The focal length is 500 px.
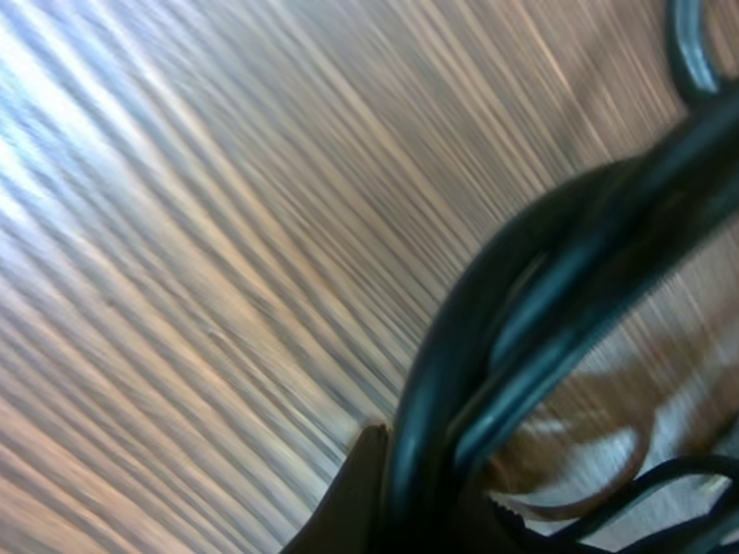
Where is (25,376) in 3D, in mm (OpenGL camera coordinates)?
(-82, -24, -125)

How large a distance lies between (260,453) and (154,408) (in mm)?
29

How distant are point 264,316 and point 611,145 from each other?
0.291 ft

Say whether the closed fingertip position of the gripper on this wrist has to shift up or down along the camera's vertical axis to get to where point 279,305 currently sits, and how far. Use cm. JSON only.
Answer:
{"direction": "up", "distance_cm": 2.7}

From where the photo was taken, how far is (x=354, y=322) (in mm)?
122

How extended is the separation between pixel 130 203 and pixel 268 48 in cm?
4.4

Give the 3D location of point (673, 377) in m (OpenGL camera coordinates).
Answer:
(0.085, -0.028, -0.132)

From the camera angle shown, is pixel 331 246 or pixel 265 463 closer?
pixel 331 246

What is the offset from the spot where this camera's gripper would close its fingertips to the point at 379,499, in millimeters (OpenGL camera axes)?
(-5, 4, 27)

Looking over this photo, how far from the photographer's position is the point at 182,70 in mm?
99

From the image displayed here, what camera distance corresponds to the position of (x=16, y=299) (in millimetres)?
117

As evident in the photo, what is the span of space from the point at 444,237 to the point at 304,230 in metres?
0.032

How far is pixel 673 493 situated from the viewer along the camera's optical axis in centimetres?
15.0

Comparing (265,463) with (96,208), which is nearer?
(96,208)

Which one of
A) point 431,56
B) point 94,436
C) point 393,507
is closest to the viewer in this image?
point 393,507

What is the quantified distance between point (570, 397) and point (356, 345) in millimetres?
61

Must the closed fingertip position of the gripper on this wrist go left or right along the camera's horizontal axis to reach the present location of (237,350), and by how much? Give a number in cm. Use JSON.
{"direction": "left", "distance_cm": 3.8}

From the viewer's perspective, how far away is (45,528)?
14.4 cm

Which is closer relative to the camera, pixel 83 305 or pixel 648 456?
pixel 83 305

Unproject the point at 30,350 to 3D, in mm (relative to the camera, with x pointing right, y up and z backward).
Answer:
(-79, -17, -122)

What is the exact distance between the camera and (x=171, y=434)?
13.3 centimetres

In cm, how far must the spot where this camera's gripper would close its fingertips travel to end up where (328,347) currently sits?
3.8

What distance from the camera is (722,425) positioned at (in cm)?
14.0

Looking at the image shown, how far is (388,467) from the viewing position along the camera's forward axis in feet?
0.250

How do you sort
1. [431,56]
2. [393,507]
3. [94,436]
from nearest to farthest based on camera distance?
[393,507] → [431,56] → [94,436]

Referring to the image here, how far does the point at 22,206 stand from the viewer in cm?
10.9

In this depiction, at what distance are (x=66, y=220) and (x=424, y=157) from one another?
77 millimetres
